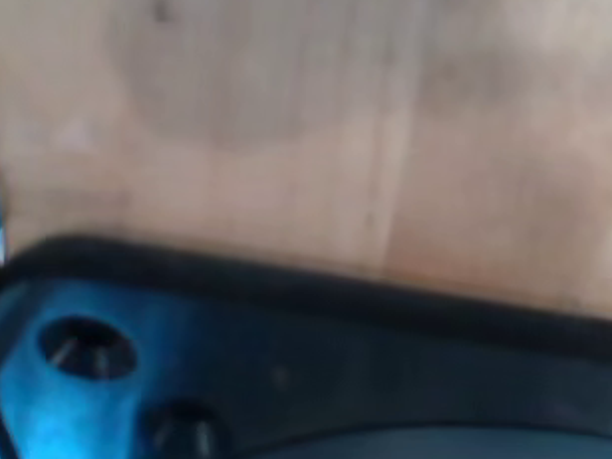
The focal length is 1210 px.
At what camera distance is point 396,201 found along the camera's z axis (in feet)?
0.424

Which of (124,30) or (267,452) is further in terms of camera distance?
(267,452)

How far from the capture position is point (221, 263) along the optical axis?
5.49 inches

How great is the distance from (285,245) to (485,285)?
0.076 feet

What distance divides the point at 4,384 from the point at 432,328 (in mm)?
56

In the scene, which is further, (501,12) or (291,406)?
(291,406)

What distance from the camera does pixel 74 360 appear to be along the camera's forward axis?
0.148 metres

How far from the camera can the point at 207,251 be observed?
0.454ft

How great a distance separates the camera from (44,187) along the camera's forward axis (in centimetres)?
13.5

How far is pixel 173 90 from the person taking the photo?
123 mm

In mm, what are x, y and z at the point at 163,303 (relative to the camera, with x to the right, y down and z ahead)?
(-16, 8, 138)

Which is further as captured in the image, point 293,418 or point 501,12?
point 293,418

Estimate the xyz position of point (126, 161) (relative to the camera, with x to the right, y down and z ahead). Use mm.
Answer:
(-19, -7, 131)

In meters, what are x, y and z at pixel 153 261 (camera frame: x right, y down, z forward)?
(-0.018, 0.004, 0.139)

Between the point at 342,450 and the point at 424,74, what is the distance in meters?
0.045

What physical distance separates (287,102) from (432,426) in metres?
0.040

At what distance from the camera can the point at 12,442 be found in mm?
161

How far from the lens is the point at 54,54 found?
0.122 meters

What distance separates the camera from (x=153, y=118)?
0.412 feet

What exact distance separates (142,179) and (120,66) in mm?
15
